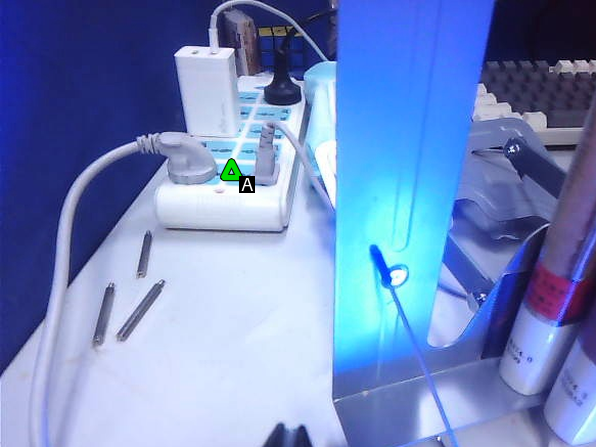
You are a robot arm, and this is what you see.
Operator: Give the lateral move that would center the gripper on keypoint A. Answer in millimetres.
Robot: 79 left
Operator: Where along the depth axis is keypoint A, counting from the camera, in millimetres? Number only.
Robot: 380
